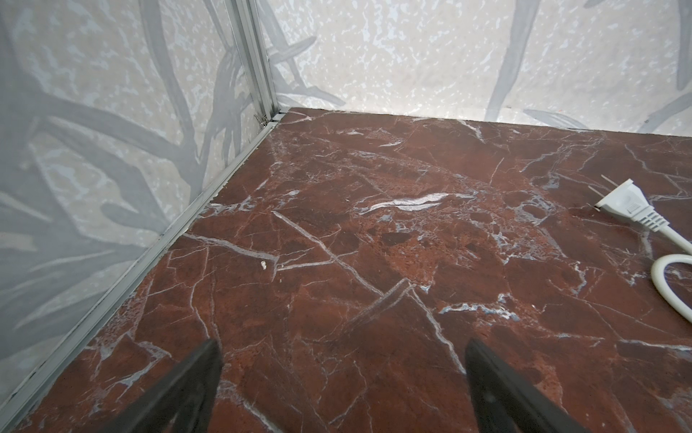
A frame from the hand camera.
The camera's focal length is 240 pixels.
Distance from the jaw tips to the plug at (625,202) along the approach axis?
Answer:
13.8cm
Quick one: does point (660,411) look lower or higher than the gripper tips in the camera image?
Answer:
lower
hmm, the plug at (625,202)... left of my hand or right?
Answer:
right
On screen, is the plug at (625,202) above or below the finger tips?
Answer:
above
